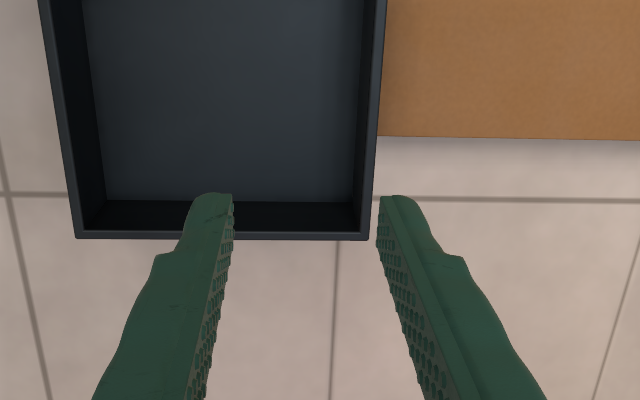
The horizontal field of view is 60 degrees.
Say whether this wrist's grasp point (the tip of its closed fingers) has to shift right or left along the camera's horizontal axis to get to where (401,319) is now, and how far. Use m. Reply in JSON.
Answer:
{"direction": "right", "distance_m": 0.024}

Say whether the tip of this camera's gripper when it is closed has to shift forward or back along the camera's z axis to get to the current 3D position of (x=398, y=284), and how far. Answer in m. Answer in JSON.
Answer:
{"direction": "back", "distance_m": 0.030}

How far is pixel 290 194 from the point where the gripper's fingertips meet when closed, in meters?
0.277

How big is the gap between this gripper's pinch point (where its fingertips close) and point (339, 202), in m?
0.280

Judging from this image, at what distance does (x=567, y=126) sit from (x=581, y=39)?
0.222 feet

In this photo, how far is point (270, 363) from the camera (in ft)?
1.923

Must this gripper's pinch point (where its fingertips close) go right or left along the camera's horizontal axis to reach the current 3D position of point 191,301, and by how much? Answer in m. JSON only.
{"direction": "left", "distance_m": 0.022}

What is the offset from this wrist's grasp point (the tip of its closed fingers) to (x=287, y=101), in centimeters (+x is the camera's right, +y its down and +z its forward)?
(-2.0, -8.0, 24.6)

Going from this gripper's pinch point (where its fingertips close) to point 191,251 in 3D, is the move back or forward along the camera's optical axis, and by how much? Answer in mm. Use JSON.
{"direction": "back", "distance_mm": 40}

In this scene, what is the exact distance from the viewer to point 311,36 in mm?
396

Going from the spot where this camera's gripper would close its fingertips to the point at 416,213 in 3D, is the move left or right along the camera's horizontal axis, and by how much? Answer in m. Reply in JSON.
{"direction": "right", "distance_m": 0.031}

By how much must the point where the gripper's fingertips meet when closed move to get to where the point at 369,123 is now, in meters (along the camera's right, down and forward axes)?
(0.037, -0.057, 0.199)

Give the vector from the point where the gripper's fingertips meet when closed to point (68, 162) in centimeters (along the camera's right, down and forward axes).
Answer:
(-16.3, -3.1, 19.9)

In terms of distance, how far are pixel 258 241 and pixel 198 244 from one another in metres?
0.398

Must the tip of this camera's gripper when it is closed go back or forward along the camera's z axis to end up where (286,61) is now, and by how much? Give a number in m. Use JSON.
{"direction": "forward", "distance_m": 0.234}

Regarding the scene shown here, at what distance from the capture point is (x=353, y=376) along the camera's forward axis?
23.58 inches

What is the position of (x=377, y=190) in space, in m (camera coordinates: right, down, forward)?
(0.053, -0.009, 0.513)

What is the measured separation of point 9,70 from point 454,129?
365 millimetres

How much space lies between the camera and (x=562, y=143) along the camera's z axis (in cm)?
50.3

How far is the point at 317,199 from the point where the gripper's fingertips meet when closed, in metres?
0.280
